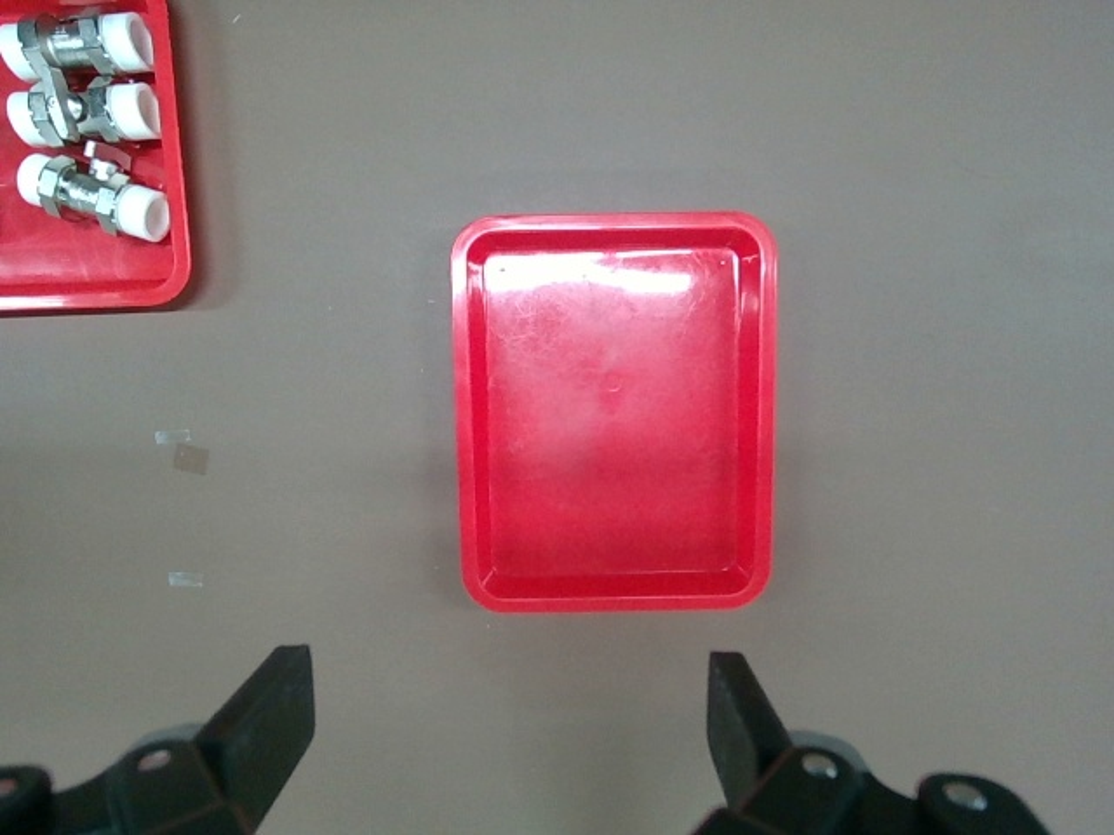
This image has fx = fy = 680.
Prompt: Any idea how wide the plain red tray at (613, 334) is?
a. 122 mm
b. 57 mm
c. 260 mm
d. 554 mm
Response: c.

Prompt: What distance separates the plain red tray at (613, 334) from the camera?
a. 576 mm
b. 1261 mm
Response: a.

